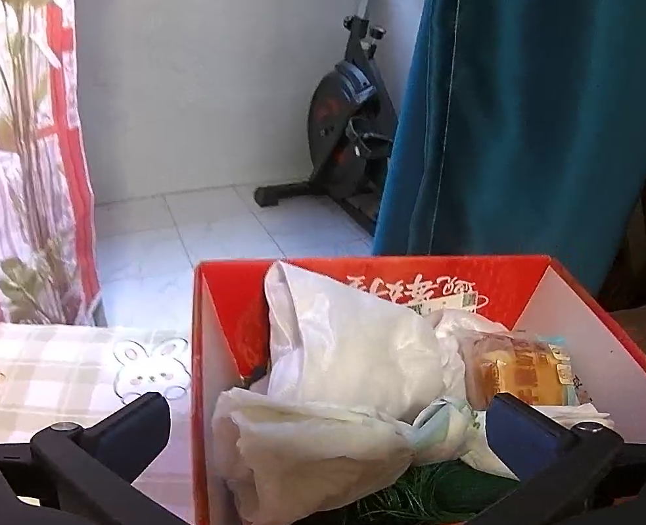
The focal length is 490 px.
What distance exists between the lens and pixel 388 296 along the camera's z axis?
0.392 m

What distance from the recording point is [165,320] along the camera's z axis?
1277 mm

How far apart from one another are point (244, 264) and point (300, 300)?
6.8 cm

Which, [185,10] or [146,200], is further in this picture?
[146,200]

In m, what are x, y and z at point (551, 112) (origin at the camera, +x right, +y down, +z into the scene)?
(0.218, -0.145, 0.421)

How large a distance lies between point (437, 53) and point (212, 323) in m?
0.287

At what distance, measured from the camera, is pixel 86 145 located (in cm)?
171.4

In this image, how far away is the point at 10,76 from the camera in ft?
1.861

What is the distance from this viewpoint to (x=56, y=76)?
719 millimetres

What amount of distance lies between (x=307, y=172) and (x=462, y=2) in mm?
1752

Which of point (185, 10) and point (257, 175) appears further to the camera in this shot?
point (257, 175)

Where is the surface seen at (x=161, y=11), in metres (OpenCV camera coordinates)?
(-0.592, -0.928, 1.578)

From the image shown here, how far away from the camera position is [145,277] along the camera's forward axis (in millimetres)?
1442

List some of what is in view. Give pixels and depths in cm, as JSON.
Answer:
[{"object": "red cardboard box", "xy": [230, 311], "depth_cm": 37.0}, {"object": "rabbit-print tablecloth", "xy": [27, 364], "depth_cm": 40.7}, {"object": "teal curtain", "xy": [533, 68], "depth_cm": 40.1}, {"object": "exercise bike", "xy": [349, 120], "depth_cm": 156.6}, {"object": "white bag", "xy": [362, 357], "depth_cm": 28.6}, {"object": "green-printed knot", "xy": [441, 430], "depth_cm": 23.8}]

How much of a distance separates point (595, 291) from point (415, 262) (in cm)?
32.2

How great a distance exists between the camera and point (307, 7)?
176.1 cm

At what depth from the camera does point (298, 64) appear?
6.146 ft

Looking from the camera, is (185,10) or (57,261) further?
(185,10)
